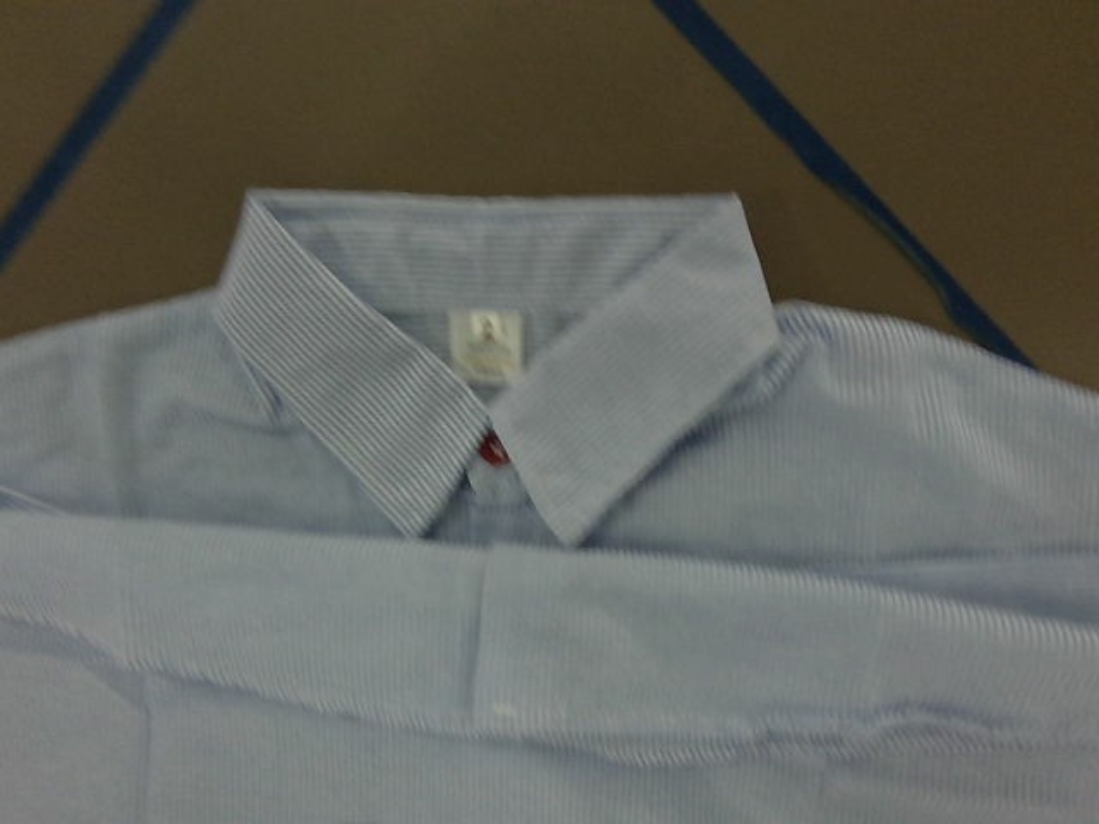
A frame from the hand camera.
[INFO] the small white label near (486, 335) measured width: 2.3cm
